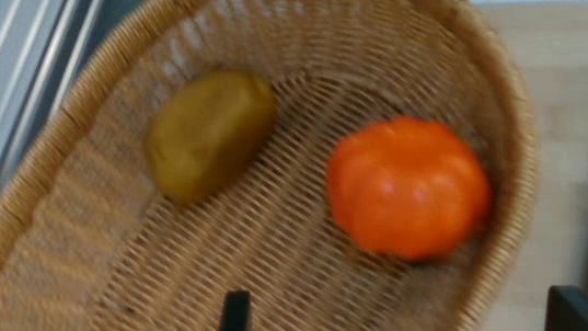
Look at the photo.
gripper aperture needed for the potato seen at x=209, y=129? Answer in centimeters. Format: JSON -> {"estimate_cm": 6.1}
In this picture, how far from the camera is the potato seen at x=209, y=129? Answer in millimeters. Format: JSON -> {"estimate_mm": 377}
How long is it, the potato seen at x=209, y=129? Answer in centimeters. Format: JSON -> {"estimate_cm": 8.6}
